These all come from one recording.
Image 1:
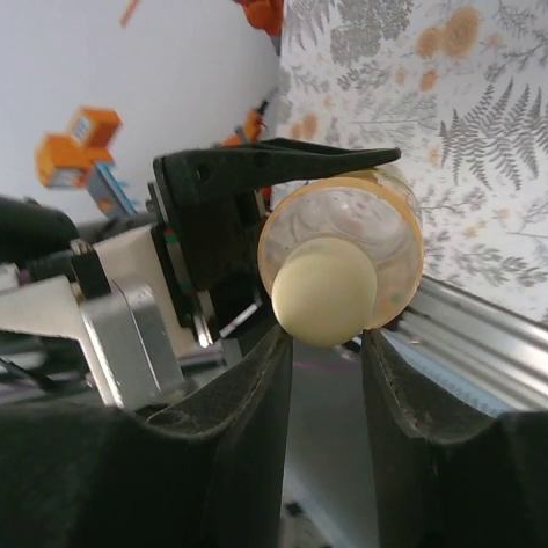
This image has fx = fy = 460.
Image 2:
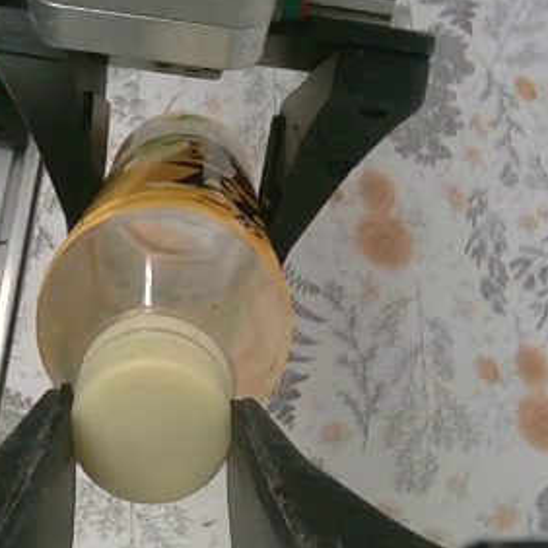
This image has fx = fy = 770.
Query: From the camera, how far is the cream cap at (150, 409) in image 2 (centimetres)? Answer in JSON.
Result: {"value_cm": 13.5}
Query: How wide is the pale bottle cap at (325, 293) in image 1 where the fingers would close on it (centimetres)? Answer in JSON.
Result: {"value_cm": 3.0}
